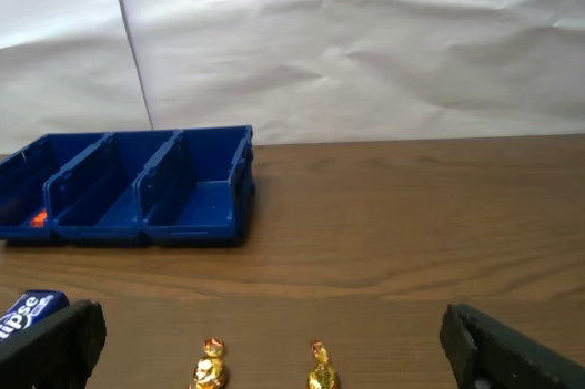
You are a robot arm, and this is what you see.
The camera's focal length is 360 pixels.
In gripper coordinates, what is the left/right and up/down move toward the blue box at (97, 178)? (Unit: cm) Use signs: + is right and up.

-22.1, -11.7

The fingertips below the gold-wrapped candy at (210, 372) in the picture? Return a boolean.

False

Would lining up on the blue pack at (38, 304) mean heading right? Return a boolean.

False

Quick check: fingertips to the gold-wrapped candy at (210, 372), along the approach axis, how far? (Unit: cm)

8.5

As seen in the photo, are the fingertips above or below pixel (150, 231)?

Below

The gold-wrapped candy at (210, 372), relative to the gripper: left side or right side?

left

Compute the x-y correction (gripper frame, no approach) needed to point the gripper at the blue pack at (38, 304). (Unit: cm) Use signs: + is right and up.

-20.0, -14.8

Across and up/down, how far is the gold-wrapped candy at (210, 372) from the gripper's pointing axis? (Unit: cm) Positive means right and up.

-4.7, -15.1

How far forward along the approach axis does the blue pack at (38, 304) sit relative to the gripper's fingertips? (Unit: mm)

142

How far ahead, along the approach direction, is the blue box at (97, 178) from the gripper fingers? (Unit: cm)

31.2

